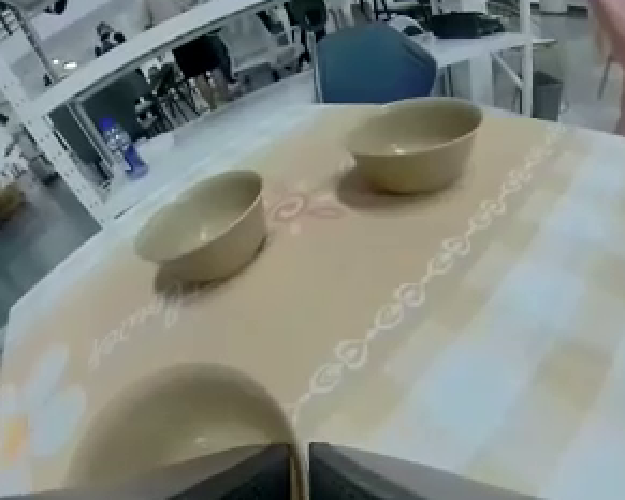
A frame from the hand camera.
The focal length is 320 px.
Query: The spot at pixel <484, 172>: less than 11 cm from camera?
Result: No.
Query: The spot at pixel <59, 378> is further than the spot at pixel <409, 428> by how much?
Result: Approx. 10.1 cm.
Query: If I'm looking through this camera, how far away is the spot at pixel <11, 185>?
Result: Approx. 423.5 cm.
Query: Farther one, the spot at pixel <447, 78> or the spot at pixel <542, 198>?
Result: The spot at pixel <447, 78>.
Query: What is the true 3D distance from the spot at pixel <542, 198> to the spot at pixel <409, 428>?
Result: Approx. 19.3 cm.
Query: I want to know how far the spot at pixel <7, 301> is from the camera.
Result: Approx. 247.8 cm.
